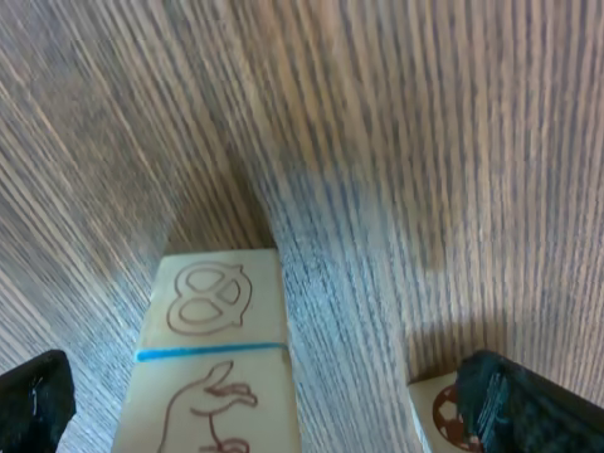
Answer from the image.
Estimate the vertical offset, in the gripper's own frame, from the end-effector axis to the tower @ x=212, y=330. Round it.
0.02 meters up

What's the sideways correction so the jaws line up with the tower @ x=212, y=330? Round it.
0.01 meters to the left

